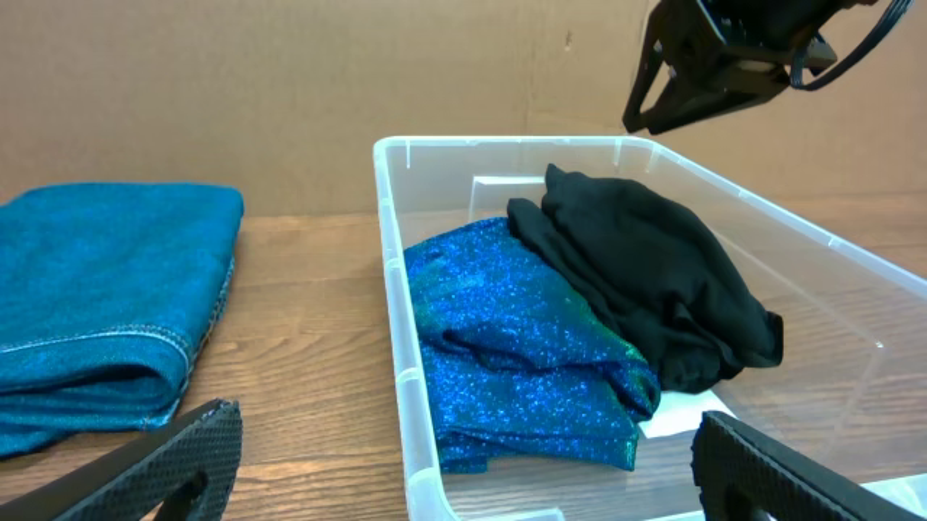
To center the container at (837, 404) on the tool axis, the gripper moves 24.3 cm to the right and 14.5 cm down.
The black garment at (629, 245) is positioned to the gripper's right.
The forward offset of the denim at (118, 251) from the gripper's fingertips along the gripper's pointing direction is 27.6 cm.
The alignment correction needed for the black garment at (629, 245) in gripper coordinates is 12.1 cm to the right and 7.0 cm down.
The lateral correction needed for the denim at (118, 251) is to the left.
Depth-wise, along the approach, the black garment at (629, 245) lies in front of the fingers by 24.8 cm.
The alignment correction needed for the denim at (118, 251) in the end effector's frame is 28.6 cm to the left and 8.8 cm down.
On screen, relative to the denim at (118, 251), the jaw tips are lower.
